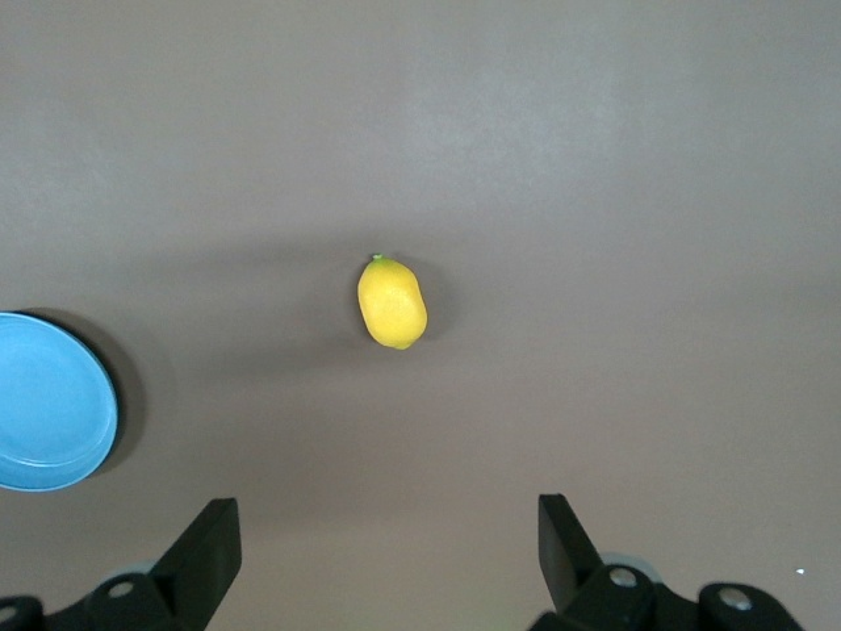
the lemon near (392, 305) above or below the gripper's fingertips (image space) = Above.
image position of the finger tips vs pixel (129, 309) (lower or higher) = Lower.
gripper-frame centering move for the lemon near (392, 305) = 15 millimeters to the left; 36 millimeters up.
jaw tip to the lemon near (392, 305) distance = 308 millimeters.
